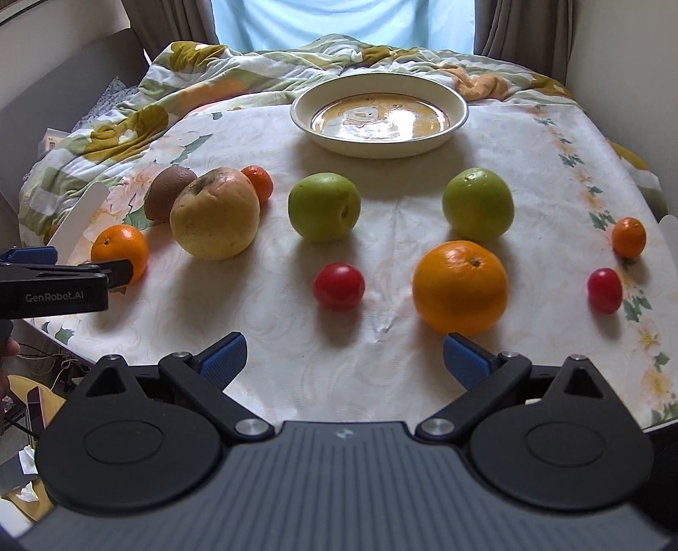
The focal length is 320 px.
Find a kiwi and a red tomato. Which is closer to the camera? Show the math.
Kiwi: at (170, 182), depth ≈ 25.3 cm
Red tomato: at (340, 284), depth ≈ 18.9 cm
Depths: 18.9 < 25.3
Answer: red tomato
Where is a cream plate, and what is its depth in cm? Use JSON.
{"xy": [370, 115], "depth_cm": 34.4}
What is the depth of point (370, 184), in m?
0.27
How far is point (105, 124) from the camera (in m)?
0.77
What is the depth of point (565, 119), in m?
0.34
